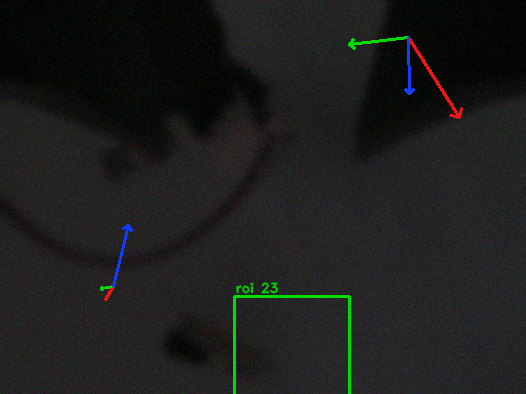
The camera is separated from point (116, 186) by 49 cm.
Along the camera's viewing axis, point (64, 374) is 59 cm out.
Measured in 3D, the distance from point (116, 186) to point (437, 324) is 50 cm.
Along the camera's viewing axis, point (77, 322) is 56 cm out.
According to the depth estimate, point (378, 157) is 41 cm from the camera.
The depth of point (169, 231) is 49 cm.
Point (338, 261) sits 44 cm from the camera.
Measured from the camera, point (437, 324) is 43 cm away.
